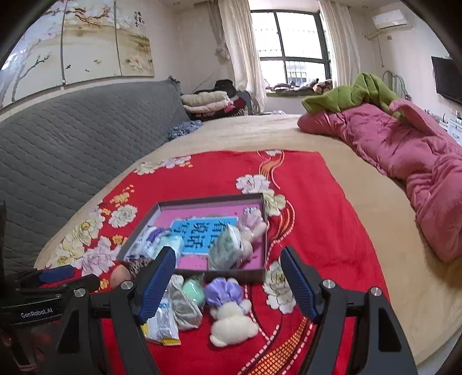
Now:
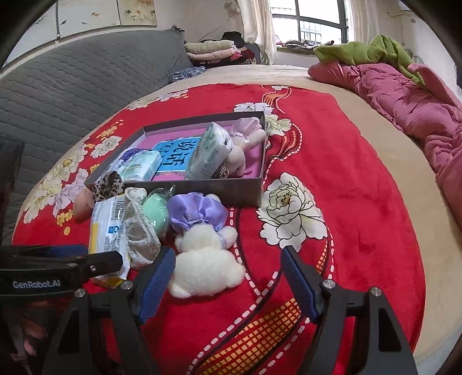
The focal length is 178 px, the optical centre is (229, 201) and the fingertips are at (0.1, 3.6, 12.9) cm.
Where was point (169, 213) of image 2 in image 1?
[206, 295]
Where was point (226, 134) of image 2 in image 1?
[239, 237]
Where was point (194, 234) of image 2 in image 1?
[225, 309]
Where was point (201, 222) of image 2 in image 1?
[229, 301]
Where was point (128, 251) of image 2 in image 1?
[176, 319]
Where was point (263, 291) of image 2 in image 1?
[271, 337]
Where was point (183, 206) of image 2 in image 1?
[216, 291]
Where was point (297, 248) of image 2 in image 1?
[290, 311]
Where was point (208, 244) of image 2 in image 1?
[234, 314]
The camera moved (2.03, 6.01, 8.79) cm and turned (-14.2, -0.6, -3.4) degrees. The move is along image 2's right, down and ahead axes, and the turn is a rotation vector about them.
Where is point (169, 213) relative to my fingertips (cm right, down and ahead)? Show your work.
In image 1: (206, 295)
Lens distortion: large, but it has little effect on this depth
Corrected for the turn = (206, 295) rotated by (14.2, 0.6, 3.4) degrees = (206, 243)
Parallax in x = 206 - 169 = 37 px
Pixels from centre = 206 - 229 = -23 px
Depth = (focal length * move right - pixels from centre * move ahead) / parallax = (178 * 2.03 - (-23) * 8.79) / 37 = (361.34 - (-202.17)) / 37 = 563.51 / 37 = 15.2 cm
Right of the camera: about -5.3 cm
Down from the camera: about 1.0 cm
From the fingertips = (right, down, depth) - fingertips = (-5.3, 1.0, 15.2) - (0.1, 3.6, 12.9) = (-5.4, -2.6, 2.3) cm
Would the fingertips close on that exact spot? no
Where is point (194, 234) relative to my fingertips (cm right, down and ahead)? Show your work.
In image 1: (225, 309)
Lens distortion: large, but it has little effect on this depth
Corrected for the turn = (225, 309) rotated by (14.2, 0.6, 3.4) degrees = (223, 255)
Parallax in x = 223 - 194 = 29 px
Pixels from centre = 223 - 229 = -6 px
Depth = (focal length * move right - pixels from centre * move ahead) / parallax = (178 * 2.03 - (-6) * 8.79) / 29 = (361.34 - (-52.74)) / 29 = 414.08 / 29 = 14.3 cm
Right of the camera = (x - centre x) * depth / focal length = (194 - 229) * 14.3 / 178 = -2.8 cm
Down from the camera = (y - centre y) * depth / focal length = (234 - 201) * 14.3 / 178 = 2.7 cm
From the fingertips = (right, down, depth) - fingertips = (-2.8, 2.7, 14.3) - (0.1, 3.6, 12.9) = (-2.9, -0.9, 1.4) cm
Would the fingertips close on that exact spot? no
